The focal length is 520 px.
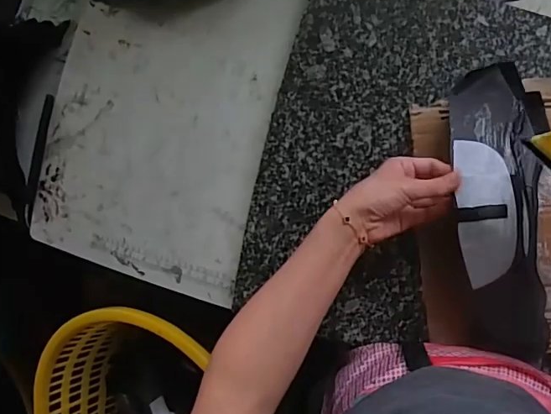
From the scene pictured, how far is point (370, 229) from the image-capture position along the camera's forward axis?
46.9 centimetres

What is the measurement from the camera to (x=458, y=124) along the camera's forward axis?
0.492 m

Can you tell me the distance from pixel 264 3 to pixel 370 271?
13.40 inches

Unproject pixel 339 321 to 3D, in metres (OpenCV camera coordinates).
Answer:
(0.071, 0.129, 0.574)

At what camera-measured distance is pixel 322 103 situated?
571 mm

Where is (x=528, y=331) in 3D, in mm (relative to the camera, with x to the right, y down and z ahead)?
(264, 132, 486)

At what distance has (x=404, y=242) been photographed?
552 millimetres

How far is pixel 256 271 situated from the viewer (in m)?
0.597

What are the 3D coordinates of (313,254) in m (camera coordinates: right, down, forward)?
(0.033, 0.040, 0.442)

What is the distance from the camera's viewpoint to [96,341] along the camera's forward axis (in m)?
0.761

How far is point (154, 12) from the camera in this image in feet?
2.028

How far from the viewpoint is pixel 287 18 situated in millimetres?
582

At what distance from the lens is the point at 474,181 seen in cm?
46.1
